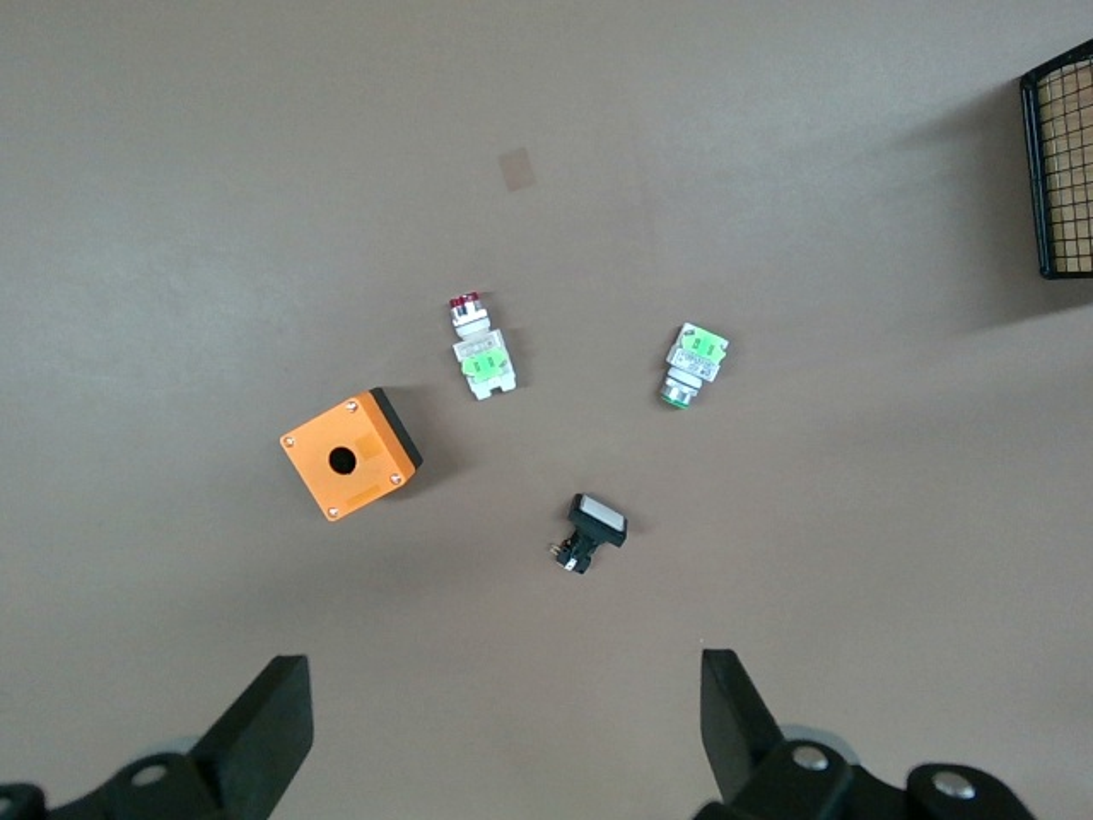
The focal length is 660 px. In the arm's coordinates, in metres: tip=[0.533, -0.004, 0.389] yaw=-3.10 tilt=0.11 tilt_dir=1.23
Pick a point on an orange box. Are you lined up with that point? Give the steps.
Orange box: at (354, 453)
Spot straight below the gripper: (559, 399)
Gap right in the picture ~ -0.154 m
Gap up in the picture ~ -0.029 m
Picture right, in the arm's axes = (cos(yaw), sin(yaw)) = (cos(-3.10), sin(-3.10)) = (-0.999, -0.042)
Picture up, in the arm's axes = (-sin(yaw), cos(yaw)) = (0.042, -0.999)
Move = gap right * picture right + gap up * picture up = -0.154 * (-0.999, -0.042) + (-0.029) * (0.042, -0.999) = (0.153, 0.035) m
Goal = tip + move = (0.533, -0.004) + (0.153, 0.035) = (0.686, 0.031) m
Distance to move = sqrt(0.153**2 + 0.035**2) = 0.157 m
Lined up (within 0.02 m)? 0.157 >= 0.02, so no
